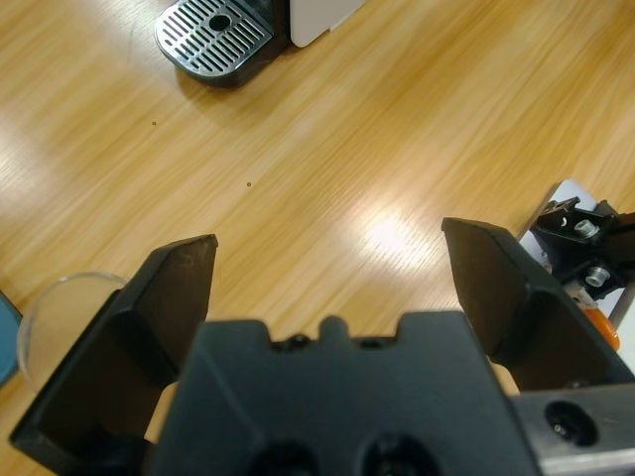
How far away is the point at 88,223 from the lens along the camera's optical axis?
0.794 feet

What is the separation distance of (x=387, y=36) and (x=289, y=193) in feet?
0.646

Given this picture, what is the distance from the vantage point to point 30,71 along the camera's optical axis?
0.253m

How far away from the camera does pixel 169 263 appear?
3.49 inches

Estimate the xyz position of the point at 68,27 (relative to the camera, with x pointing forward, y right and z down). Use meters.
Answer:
(0.262, -0.239, -0.215)

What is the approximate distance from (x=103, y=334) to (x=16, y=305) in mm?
252

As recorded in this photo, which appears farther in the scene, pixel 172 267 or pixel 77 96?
pixel 77 96

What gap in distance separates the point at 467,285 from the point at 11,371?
31.9 centimetres

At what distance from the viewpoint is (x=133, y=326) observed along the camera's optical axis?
2.92 inches

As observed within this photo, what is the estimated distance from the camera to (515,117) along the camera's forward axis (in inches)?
11.91

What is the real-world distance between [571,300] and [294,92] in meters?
0.281

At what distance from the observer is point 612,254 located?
0.233m

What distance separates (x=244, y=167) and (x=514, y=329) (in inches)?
9.55

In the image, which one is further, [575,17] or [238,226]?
[575,17]

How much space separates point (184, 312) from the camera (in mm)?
94

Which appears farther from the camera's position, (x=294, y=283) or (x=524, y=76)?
(x=524, y=76)

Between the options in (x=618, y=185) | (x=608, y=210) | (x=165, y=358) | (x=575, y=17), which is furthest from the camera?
(x=575, y=17)

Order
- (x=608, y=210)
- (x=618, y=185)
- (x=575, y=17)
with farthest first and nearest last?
(x=575, y=17) > (x=618, y=185) > (x=608, y=210)

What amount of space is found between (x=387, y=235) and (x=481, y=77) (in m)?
0.201

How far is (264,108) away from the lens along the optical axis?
0.273 meters

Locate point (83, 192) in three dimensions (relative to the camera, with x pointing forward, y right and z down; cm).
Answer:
(24.5, -20.2, -5.4)

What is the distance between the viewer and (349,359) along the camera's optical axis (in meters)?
0.050

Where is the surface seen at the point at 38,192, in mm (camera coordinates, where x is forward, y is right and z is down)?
(241, -239, -54)
